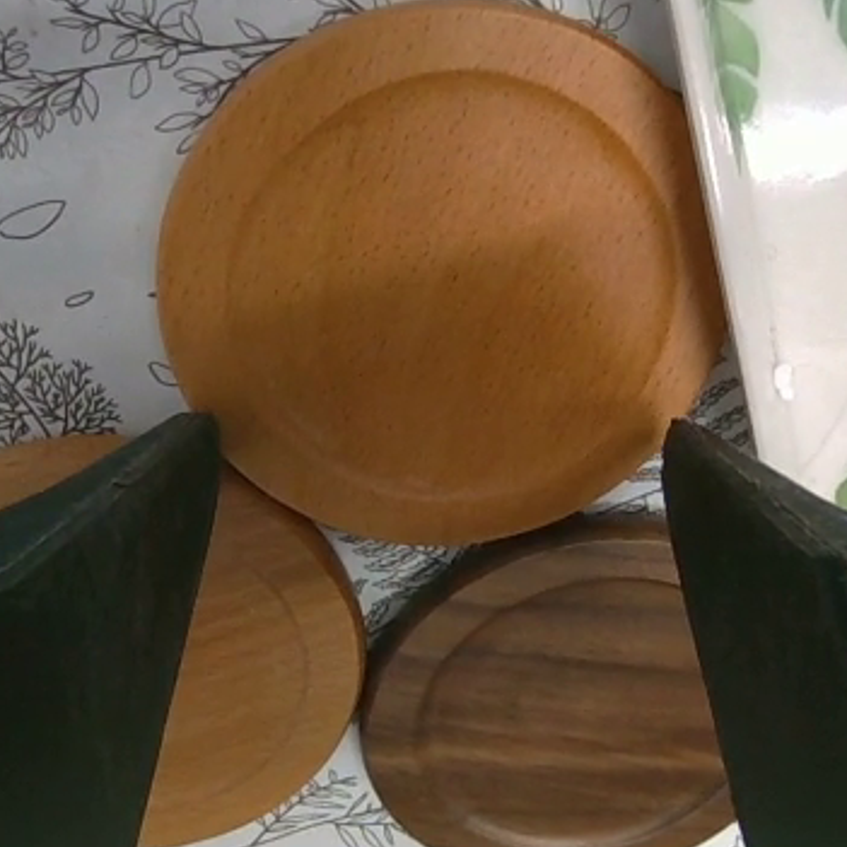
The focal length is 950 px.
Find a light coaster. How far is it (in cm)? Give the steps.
Location: (433, 256)
Endpoints: (377, 10), (490, 539)
Apparent size = sqrt((490 - 377)^2 + (539 - 10)^2) = 541 px
Physical size: about 8.8 cm
Depth = focal length * physical size / apparent size = 950 * 8.8 / 541 = 15.5 cm
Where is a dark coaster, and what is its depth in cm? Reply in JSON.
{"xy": [541, 717], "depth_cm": 18.2}
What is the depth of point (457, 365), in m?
0.15
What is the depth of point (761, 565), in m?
0.10
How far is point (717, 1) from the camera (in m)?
0.14
